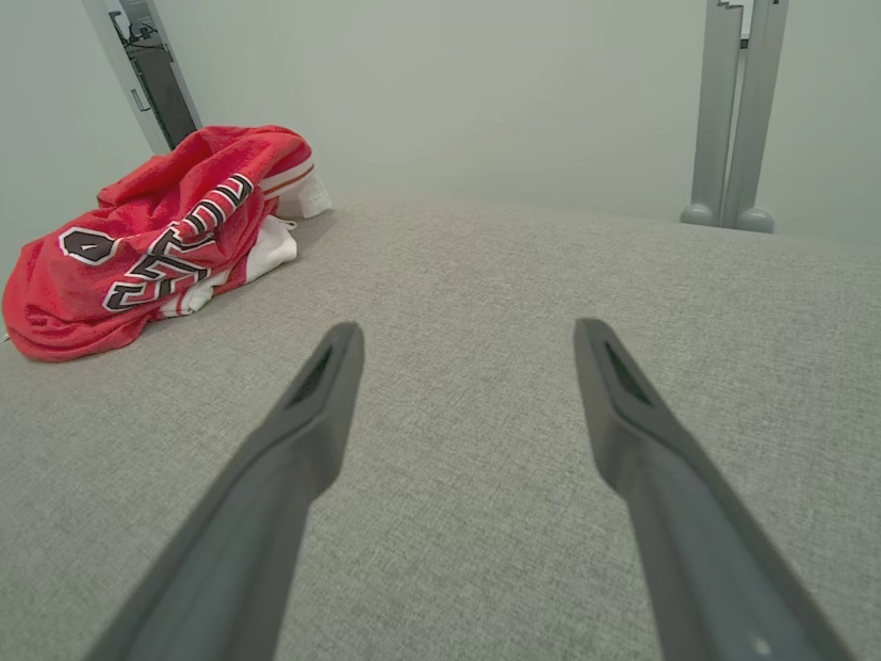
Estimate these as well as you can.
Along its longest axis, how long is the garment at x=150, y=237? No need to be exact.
About 25 centimetres
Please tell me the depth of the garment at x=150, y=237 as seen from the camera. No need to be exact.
About 34 centimetres
